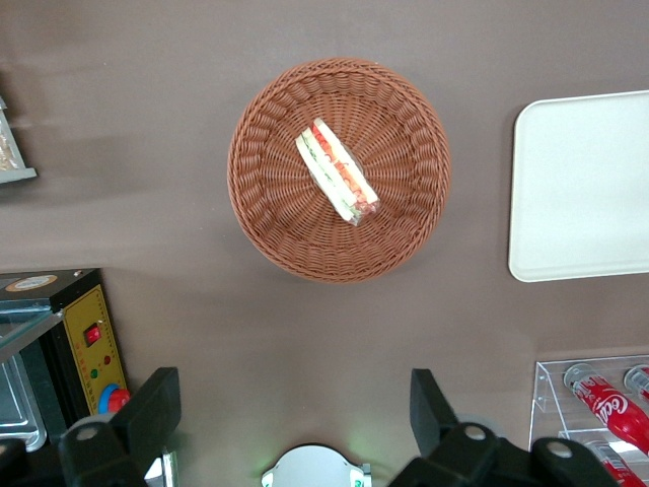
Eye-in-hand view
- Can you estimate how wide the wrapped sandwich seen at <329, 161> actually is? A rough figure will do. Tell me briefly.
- Around 0.05 meters across.
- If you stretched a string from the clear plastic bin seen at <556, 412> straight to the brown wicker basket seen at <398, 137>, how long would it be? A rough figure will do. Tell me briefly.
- Looks like 0.56 meters.
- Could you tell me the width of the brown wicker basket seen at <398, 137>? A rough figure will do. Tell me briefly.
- Maybe 0.29 meters.
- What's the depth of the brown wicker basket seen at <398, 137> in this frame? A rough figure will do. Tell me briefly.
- 0.54 meters.
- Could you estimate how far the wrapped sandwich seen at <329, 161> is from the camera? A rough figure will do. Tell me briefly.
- About 0.48 meters.
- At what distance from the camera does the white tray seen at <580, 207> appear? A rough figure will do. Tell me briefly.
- About 0.58 meters from the camera.
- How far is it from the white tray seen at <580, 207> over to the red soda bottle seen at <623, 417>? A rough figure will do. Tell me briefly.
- roughly 0.31 meters
